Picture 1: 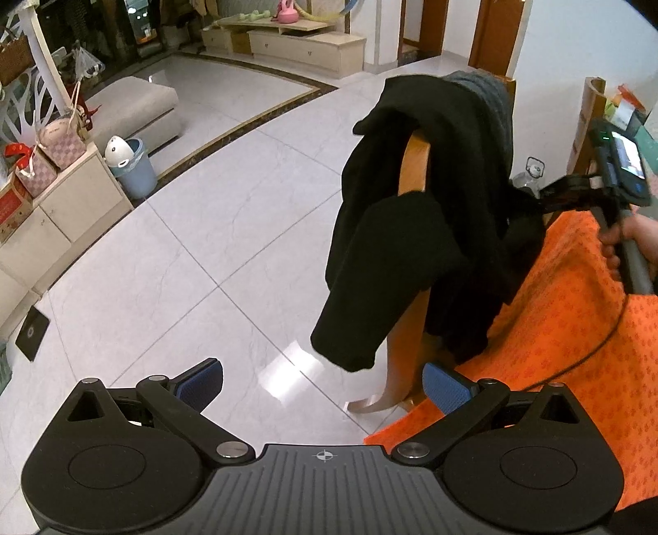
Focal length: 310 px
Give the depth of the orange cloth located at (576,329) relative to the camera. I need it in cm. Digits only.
25.7
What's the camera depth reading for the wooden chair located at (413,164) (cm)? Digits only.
21.7
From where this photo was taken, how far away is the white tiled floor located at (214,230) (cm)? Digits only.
131.7
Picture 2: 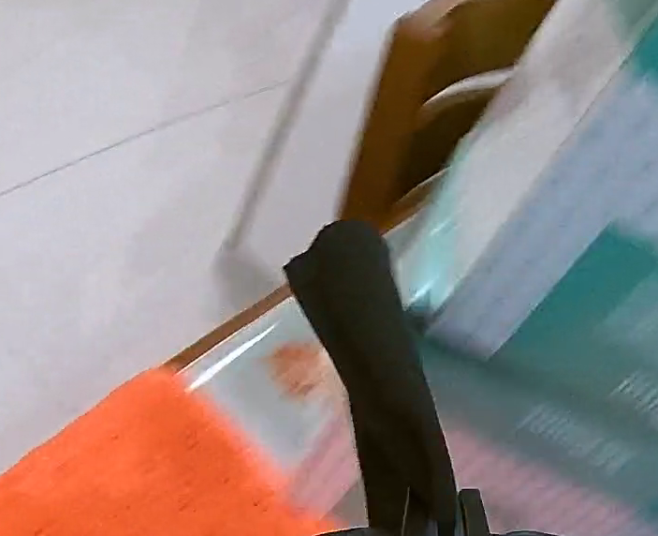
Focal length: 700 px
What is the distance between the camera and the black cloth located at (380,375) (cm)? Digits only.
10.7
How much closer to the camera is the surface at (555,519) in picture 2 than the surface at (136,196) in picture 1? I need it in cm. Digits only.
118.1
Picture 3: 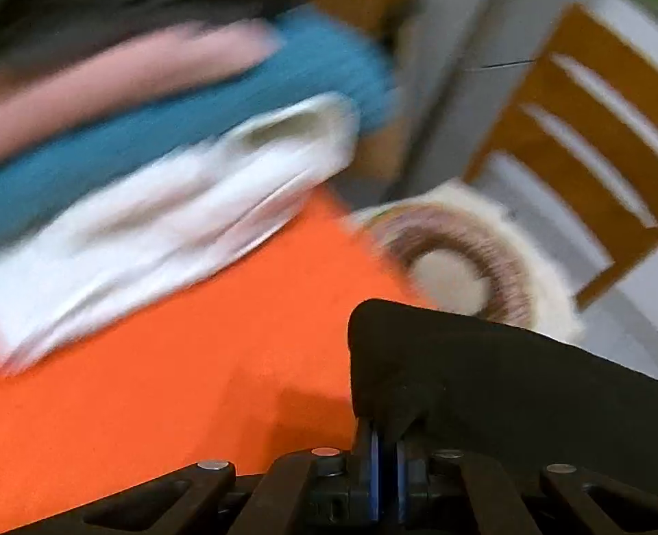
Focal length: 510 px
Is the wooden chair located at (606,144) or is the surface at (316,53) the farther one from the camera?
wooden chair located at (606,144)
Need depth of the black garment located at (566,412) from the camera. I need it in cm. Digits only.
16.6
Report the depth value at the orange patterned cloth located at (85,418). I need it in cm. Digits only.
27.0
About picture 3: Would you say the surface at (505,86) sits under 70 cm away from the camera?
No.
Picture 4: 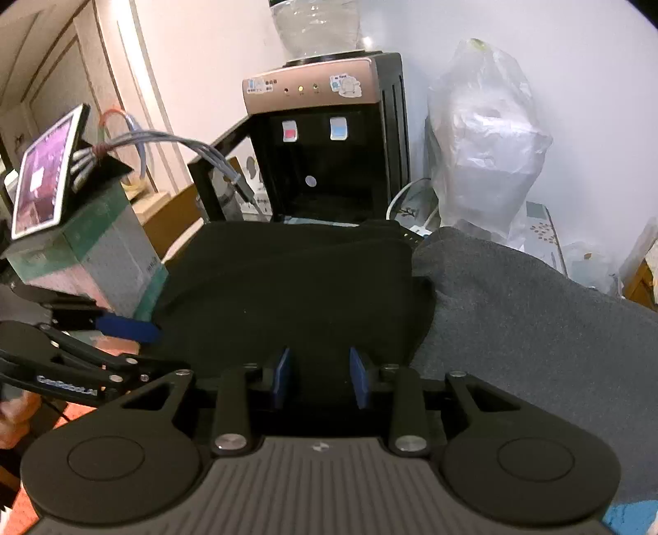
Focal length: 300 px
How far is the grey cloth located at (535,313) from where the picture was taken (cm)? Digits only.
14.9
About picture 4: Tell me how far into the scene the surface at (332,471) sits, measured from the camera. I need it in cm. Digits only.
4.8
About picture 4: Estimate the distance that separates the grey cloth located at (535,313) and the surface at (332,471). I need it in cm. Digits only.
16.1
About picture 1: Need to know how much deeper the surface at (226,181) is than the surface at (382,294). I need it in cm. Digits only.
126.8
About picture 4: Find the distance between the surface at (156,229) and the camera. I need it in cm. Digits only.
63.5
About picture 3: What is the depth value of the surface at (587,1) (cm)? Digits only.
109.6
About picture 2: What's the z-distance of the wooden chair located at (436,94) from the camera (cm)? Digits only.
49.0
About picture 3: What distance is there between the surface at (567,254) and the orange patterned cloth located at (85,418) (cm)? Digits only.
167.9
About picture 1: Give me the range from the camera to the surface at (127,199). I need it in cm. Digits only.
143.5
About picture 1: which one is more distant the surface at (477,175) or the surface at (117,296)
surface at (117,296)
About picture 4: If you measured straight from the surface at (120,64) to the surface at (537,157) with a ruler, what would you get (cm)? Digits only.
279.7
